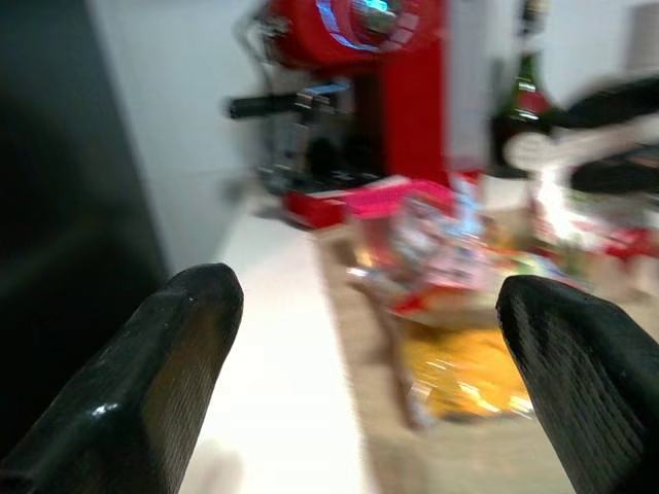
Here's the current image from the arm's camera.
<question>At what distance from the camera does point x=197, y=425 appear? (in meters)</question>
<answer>~0.078 m.</answer>
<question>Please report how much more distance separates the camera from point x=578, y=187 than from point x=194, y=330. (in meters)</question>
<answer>~0.168 m.</answer>
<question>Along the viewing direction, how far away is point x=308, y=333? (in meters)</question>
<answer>~0.291 m.</answer>
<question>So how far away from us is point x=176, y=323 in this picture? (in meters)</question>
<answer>~0.067 m.</answer>
